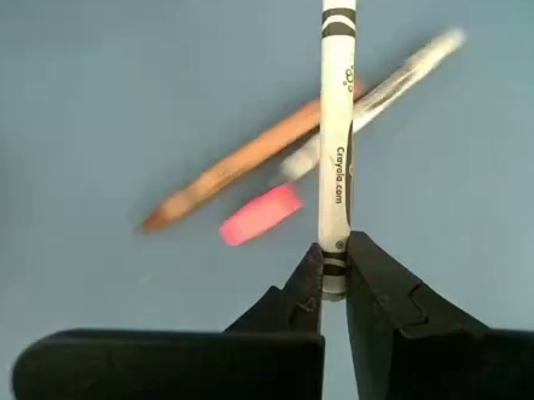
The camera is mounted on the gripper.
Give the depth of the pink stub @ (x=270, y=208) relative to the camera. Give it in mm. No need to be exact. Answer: Approximately 134 millimetres.
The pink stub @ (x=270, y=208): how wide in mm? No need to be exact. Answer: I'd say 12 millimetres.
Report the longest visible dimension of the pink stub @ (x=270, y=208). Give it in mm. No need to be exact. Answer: It's 31 millimetres long.
